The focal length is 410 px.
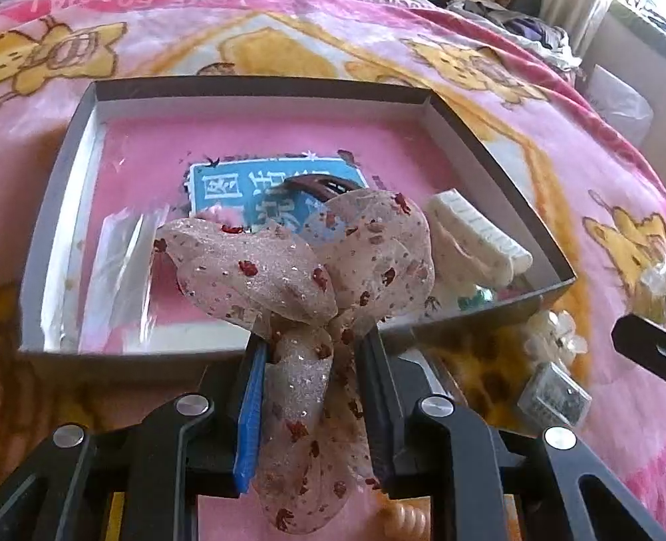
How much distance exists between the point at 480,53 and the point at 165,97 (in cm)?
53.1

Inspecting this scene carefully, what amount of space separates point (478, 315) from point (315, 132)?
0.665 ft

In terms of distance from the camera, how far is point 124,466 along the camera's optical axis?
63 mm

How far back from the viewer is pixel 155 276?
200 mm

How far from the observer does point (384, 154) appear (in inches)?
12.89

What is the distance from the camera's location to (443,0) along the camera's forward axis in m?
1.35

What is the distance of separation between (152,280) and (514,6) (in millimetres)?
1947

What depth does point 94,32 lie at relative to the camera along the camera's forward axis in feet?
1.22

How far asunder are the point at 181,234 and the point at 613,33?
6.424ft

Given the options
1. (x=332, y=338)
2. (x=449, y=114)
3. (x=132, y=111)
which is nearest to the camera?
(x=332, y=338)

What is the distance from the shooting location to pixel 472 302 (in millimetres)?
248

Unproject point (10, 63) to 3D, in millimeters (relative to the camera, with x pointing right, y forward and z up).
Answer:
(-356, 305, 221)

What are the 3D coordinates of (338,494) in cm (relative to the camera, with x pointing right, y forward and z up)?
(0.2, 10.8, -6.6)

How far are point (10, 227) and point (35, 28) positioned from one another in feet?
1.19

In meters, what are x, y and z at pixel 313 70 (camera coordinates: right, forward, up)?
(-0.019, 0.402, 0.214)

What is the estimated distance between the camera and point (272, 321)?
10.4 centimetres

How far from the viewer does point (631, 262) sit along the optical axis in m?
0.33

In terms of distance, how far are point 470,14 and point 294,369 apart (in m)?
1.55

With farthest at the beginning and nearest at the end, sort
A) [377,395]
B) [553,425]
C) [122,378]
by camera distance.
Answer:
[553,425], [122,378], [377,395]

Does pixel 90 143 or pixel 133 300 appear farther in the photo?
pixel 90 143

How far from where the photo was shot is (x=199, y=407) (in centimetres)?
7.5

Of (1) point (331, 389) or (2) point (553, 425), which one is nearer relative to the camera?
(1) point (331, 389)

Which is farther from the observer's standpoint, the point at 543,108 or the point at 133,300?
the point at 543,108
